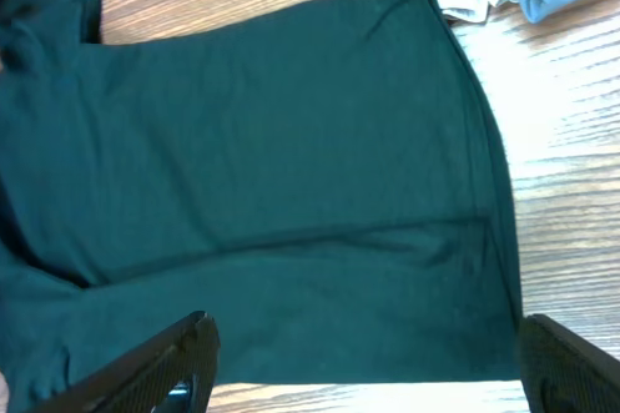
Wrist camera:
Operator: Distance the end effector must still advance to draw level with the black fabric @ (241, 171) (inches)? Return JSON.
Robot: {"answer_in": 10.5}
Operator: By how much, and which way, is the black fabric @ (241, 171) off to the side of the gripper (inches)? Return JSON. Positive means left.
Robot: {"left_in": 4.5}
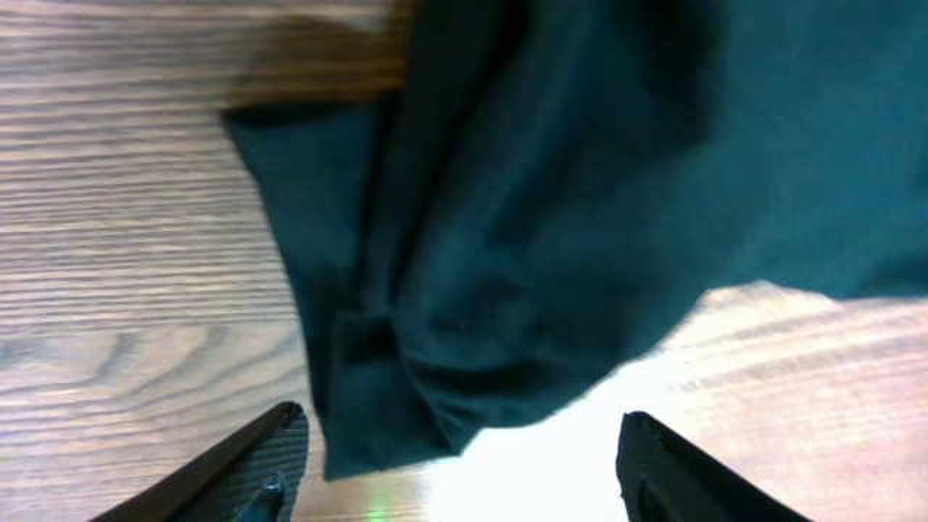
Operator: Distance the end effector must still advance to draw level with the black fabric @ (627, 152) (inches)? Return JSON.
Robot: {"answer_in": 2.2}
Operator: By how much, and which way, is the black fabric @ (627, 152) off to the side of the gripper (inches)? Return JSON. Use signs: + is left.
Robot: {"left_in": -1.7}
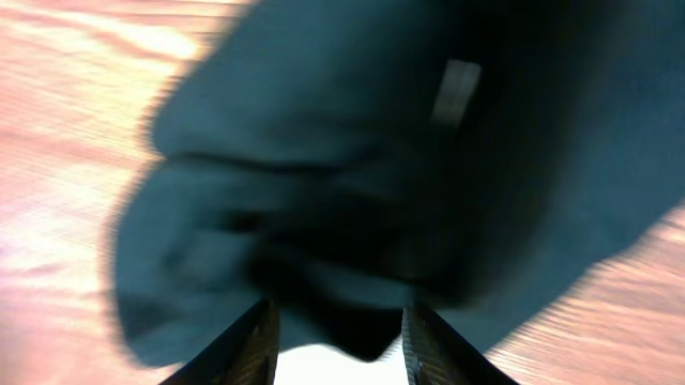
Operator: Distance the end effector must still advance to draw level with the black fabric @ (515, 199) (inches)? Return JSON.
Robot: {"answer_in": 3.0}
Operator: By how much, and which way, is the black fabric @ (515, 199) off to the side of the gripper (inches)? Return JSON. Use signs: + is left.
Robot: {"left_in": -3.2}
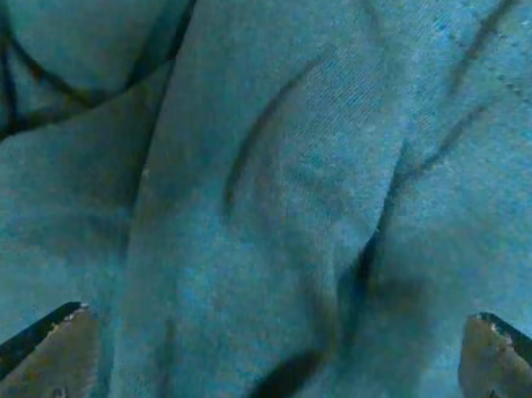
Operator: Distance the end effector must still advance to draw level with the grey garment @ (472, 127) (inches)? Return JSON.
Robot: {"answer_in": 1.6}
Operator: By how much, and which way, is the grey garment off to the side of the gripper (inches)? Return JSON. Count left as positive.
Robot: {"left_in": -1.8}
